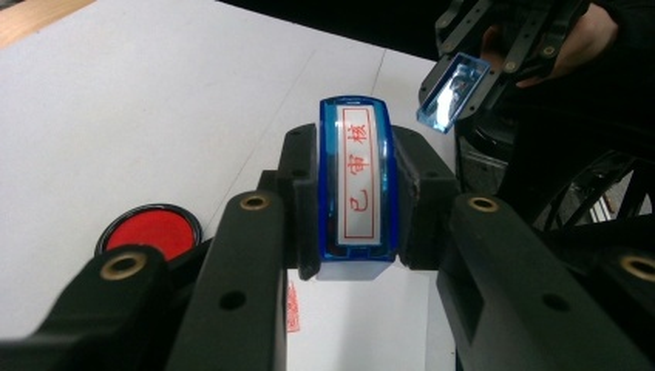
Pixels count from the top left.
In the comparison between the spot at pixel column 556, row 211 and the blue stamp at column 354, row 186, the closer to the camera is the blue stamp at column 354, row 186.
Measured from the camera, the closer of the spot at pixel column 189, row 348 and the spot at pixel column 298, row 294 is the spot at pixel column 189, row 348.
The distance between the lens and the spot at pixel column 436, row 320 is 24.4 cm.
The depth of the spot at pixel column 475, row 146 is 81.2 cm.
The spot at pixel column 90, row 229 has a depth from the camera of 24.5 cm.
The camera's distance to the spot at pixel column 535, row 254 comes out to 6.4 cm.
